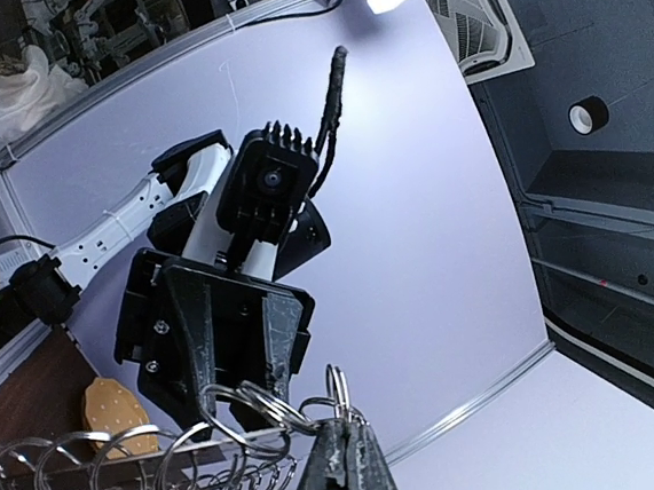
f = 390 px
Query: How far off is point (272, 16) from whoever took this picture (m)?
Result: 0.620 m
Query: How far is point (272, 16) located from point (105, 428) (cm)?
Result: 77.1 cm
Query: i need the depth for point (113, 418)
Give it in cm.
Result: 56.3 cm
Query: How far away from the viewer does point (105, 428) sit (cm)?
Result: 52.3 cm
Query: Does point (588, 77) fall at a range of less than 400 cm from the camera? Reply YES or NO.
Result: YES
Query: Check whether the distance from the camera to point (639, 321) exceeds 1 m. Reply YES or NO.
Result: YES
